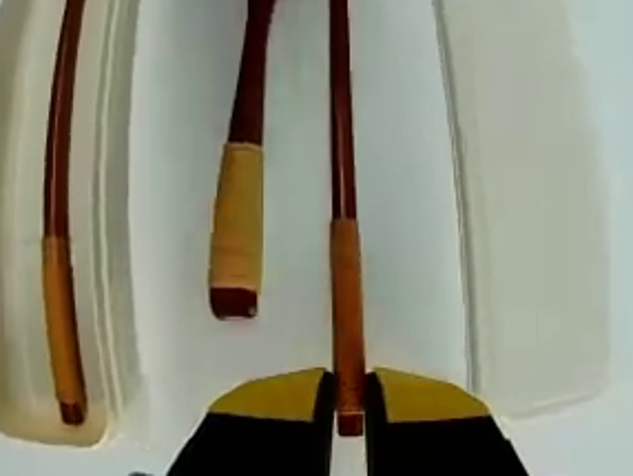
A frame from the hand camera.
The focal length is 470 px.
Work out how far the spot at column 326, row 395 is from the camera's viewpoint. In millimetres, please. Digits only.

100

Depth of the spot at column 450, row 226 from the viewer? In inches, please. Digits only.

5.9

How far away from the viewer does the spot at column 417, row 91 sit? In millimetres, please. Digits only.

154

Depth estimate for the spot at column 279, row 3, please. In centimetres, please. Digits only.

15.6

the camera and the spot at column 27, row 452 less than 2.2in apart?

No

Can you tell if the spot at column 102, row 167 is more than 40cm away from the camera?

No

